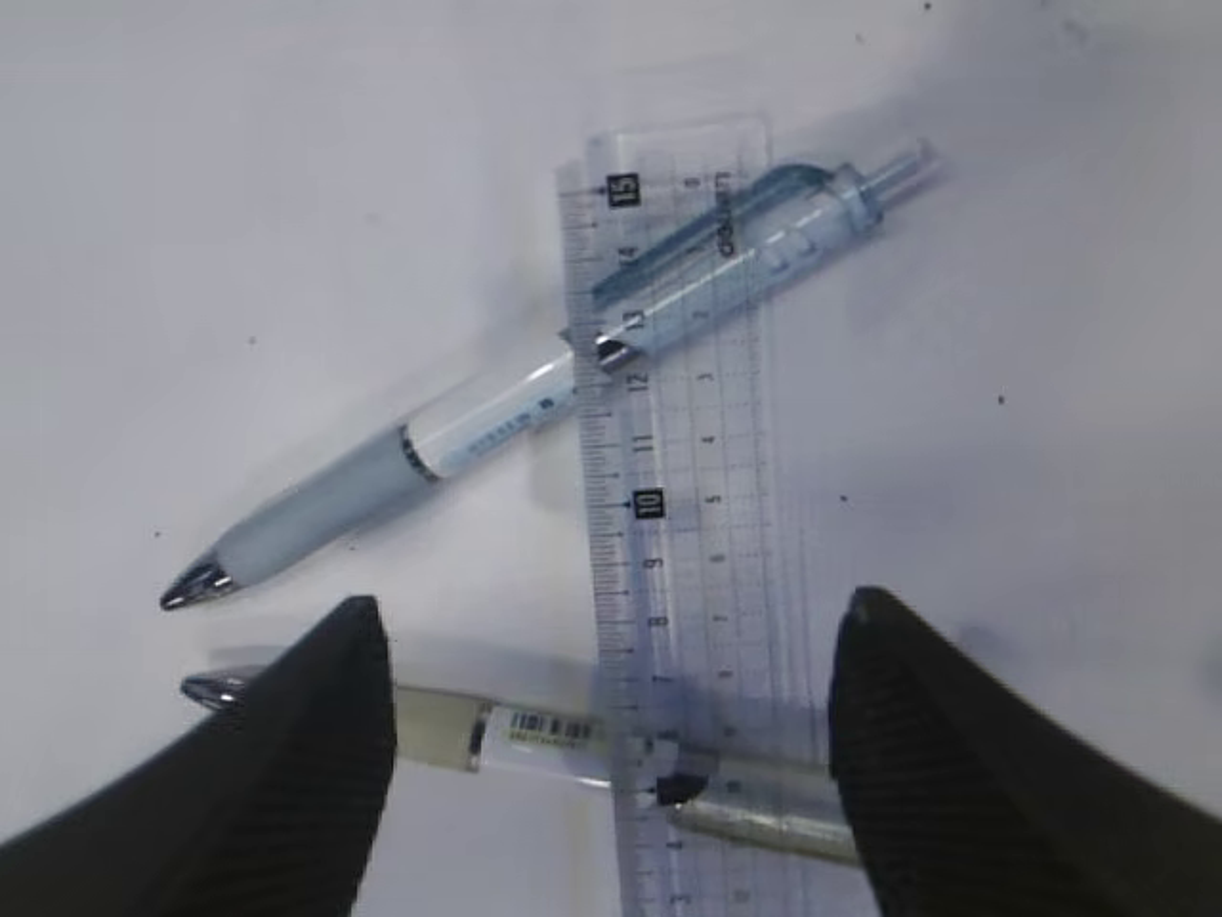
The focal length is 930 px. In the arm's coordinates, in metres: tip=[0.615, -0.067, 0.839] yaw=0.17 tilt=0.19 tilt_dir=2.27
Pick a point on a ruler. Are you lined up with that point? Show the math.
Ruler: pixel (676, 444)
Where the gripper would land: (624, 502)
Error right in the picture ≈ 0.009 m
Error up in the picture ≈ 0.011 m
Picture right, in the arm's axes = (cos(yaw), sin(yaw)) = (cos(0.17), sin(0.17)) = (0.986, 0.169)
Picture up, in the arm's axes = (-sin(yaw), cos(yaw)) = (-0.169, 0.986)
Move = error right · picture right + error up · picture up = 0.009 · (0.986, 0.169) + 0.011 · (-0.169, 0.986) = (0.007, 0.012) m
Goal = tip + move = (0.615, -0.067) + (0.007, 0.012) = (0.622, -0.055) m
Distance to move = √(0.007² + 0.012²) = 0.014 m
Lined up (within 0.02 m)? 0.014 < 0.02, so yes
